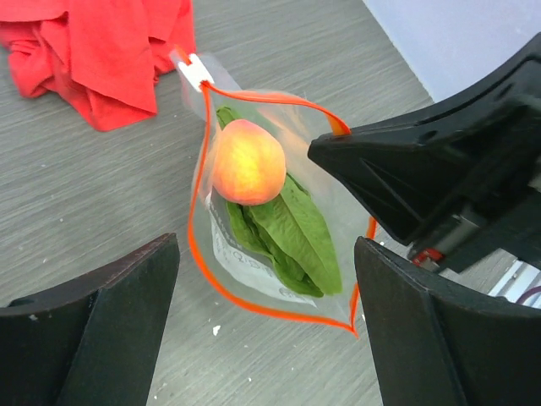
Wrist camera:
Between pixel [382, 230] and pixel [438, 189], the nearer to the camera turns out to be pixel [438, 189].
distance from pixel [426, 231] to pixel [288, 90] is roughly 14.6in
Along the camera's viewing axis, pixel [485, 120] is 4.5in out.
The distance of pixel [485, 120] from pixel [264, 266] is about 8.4in.
